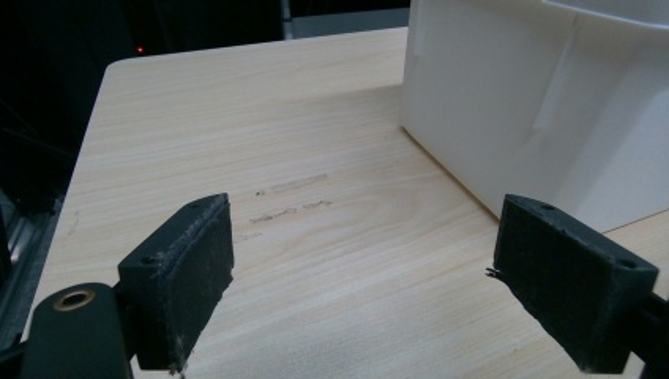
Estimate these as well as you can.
please estimate depth for the spot at pixel column 575, row 272

7.5 cm

Quick one: the spot at pixel column 639, row 60 nearer the lens than the spot at pixel column 384, row 97?

Yes

How far does the spot at pixel column 259, row 116 lie from the point of view of this shot?

31.6 cm

If I'm looking through this camera, how far away is the spot at pixel column 508, row 52?

17.7 cm

